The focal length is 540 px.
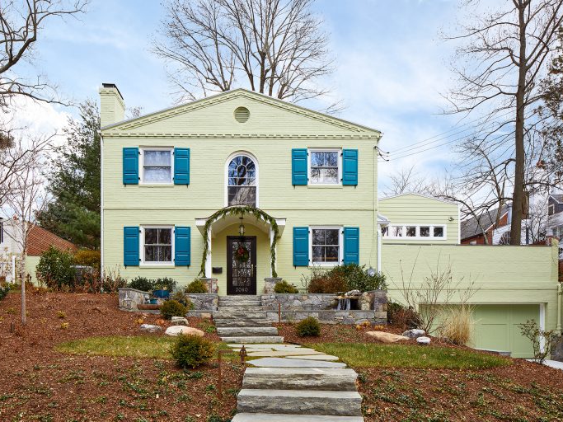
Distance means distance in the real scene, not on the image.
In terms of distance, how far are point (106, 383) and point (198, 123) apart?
11.3 m

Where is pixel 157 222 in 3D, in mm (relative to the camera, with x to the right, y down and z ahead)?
(-3825, 344, 16590)

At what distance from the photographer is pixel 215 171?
1673cm

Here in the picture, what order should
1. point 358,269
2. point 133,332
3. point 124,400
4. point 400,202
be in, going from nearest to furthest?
point 124,400
point 133,332
point 358,269
point 400,202

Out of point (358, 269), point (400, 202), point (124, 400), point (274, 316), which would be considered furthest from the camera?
point (400, 202)

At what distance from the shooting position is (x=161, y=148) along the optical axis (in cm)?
1681

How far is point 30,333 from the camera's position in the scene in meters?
9.83

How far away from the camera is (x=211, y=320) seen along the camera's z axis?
1315cm

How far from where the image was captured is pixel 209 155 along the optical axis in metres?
16.8

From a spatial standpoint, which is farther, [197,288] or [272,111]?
[272,111]

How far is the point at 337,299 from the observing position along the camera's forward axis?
14.1 metres

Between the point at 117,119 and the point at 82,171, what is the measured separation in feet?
35.9

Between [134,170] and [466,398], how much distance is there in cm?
1238

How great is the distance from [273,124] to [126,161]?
4704 millimetres

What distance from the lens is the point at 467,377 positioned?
25.7ft

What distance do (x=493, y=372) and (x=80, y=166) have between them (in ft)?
76.9

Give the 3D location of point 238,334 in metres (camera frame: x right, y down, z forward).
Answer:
(-0.92, 2.65, 11.50)

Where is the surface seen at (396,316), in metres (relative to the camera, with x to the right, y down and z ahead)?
(2.93, 2.67, 13.58)

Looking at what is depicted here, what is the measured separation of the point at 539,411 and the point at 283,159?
11198 mm

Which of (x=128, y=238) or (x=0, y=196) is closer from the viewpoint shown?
(x=0, y=196)

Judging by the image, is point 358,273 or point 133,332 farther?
point 358,273

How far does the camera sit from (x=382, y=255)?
1679cm

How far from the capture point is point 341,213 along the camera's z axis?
55.1ft
